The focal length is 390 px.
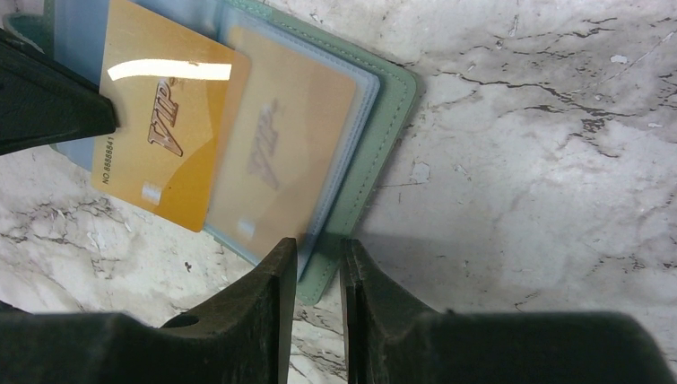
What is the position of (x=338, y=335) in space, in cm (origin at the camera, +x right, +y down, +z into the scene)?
(0.0, 6.5, 17.6)

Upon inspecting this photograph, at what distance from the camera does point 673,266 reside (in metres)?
0.12

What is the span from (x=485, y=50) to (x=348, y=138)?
0.05 metres

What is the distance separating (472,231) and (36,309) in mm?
316

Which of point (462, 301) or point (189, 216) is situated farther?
point (189, 216)

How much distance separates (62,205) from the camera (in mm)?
225

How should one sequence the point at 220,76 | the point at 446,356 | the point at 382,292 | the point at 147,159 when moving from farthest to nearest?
the point at 147,159 > the point at 220,76 > the point at 382,292 > the point at 446,356

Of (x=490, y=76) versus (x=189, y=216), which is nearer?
(x=490, y=76)

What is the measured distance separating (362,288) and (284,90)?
7.8 cm

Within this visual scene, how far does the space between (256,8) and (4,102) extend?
94 mm

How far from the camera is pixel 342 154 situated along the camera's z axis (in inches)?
5.42

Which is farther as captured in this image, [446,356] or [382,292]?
[382,292]

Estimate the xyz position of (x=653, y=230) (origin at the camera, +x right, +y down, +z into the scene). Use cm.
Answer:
(9.4, 1.1, 11.4)

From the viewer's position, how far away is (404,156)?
13.6 centimetres

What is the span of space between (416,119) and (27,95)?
0.14 m

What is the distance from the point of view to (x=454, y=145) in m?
0.13

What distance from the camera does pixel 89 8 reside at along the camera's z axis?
0.16 metres

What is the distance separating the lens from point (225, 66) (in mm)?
142

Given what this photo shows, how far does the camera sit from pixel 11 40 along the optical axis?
0.14 m

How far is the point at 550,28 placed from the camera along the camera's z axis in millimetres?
108

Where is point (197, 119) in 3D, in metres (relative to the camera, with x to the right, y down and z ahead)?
(-0.055, -0.028, 0.152)

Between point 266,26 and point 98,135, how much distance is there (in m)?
0.08

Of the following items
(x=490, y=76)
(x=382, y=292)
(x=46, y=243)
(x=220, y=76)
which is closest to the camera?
(x=382, y=292)
